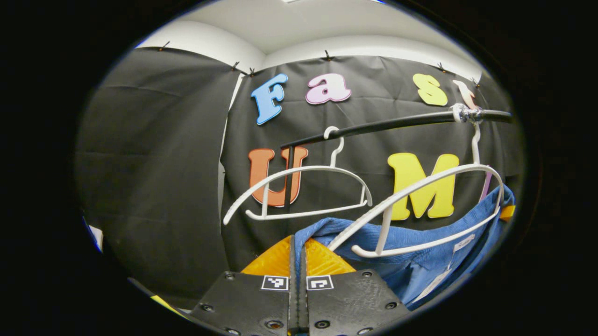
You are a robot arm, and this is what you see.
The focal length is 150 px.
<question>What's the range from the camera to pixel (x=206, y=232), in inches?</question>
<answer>23.9</answer>
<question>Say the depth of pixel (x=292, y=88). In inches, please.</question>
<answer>25.4</answer>
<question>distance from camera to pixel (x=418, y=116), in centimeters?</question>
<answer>13.1</answer>
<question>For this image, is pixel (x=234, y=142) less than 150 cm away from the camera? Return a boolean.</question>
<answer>true</answer>
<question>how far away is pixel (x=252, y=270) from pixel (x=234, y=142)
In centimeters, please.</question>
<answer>75.6</answer>
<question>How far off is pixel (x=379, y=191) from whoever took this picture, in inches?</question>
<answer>19.6</answer>
